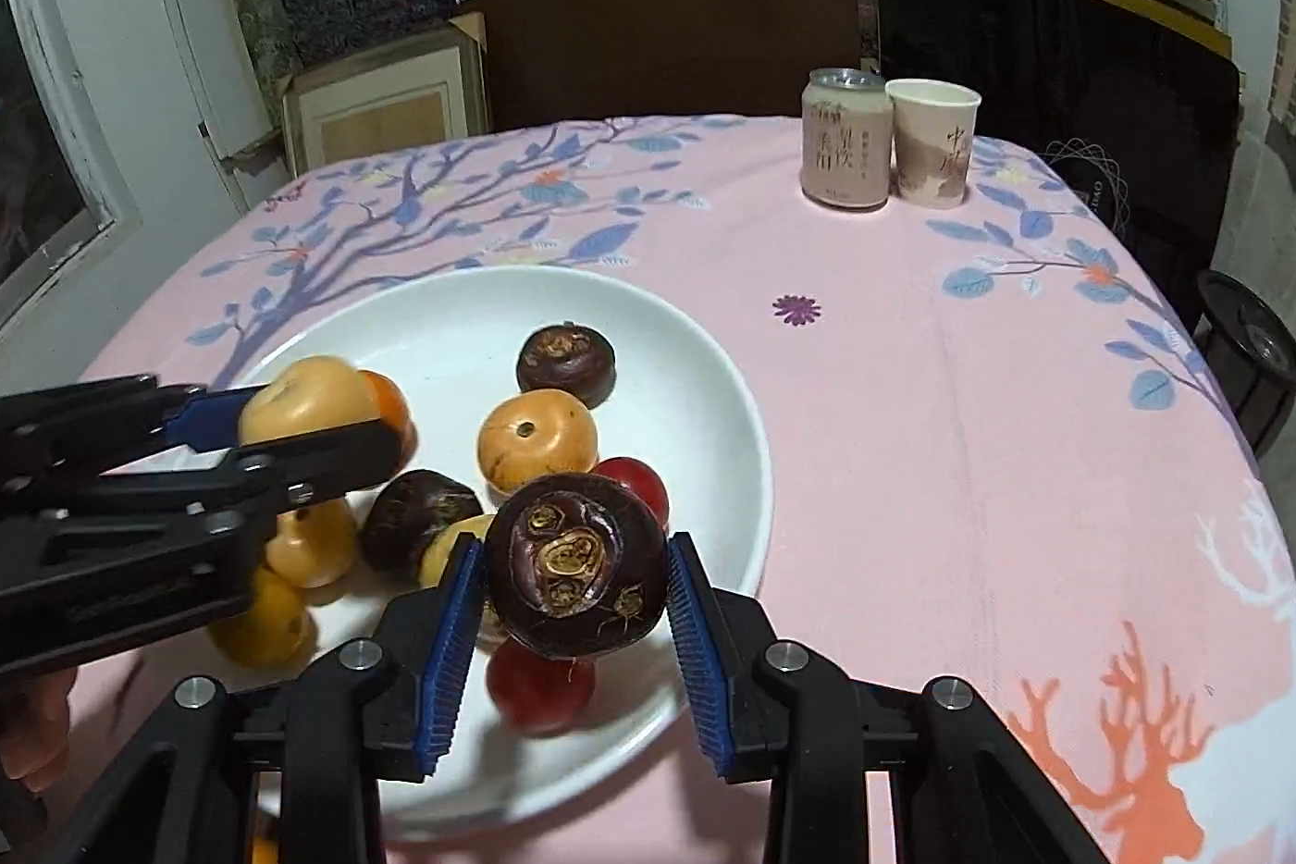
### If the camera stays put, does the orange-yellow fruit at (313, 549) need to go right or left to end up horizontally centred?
right

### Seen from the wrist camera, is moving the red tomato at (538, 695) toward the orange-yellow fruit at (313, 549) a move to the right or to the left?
left

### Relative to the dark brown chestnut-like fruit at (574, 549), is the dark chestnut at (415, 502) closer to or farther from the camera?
farther

